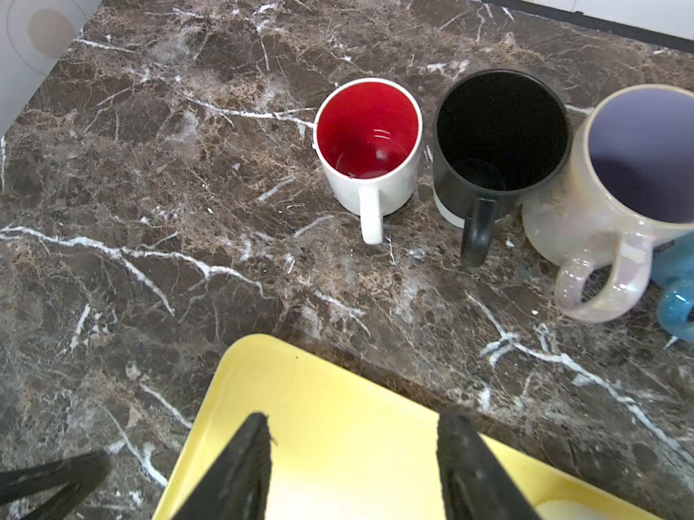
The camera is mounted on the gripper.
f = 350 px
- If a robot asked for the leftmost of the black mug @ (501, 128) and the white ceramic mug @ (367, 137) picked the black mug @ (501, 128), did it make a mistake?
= yes
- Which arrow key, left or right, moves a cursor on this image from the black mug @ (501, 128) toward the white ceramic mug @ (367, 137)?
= left
